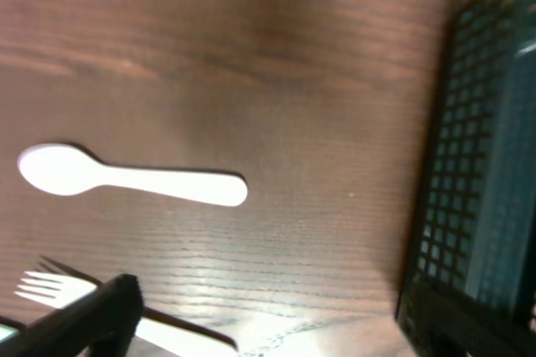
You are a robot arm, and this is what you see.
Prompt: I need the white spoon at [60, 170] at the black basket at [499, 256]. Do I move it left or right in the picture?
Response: right

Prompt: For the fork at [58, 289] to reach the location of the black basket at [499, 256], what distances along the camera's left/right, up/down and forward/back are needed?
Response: right by 33.9 centimetres, up by 1.9 centimetres, forward by 2.2 centimetres

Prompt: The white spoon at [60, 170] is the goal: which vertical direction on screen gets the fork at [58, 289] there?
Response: up

